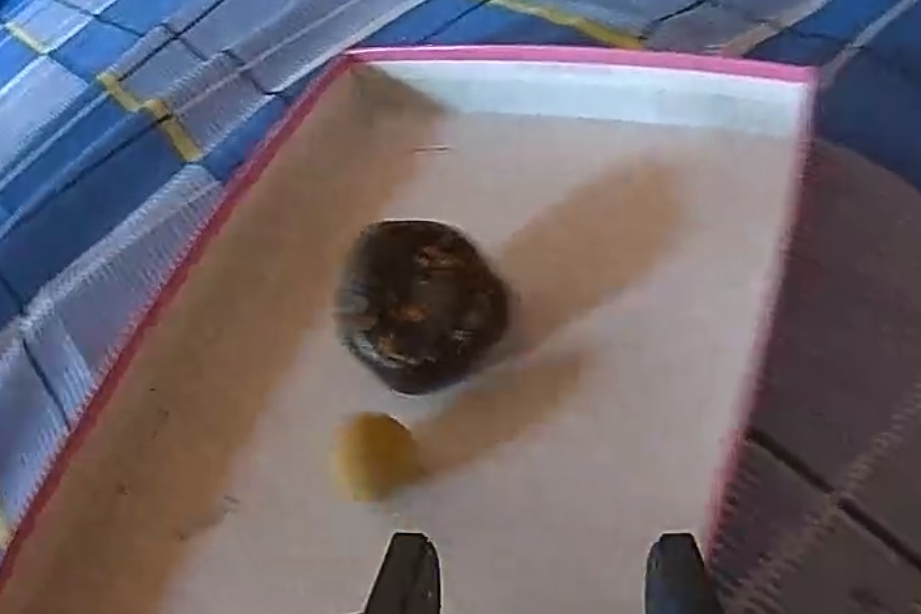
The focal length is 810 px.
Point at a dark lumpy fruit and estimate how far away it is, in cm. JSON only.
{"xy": [423, 305], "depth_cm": 21.7}
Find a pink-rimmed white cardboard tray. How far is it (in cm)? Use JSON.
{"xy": [626, 192], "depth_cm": 26.0}
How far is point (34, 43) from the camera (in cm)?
53.7
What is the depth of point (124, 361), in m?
0.234
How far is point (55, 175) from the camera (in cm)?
33.6
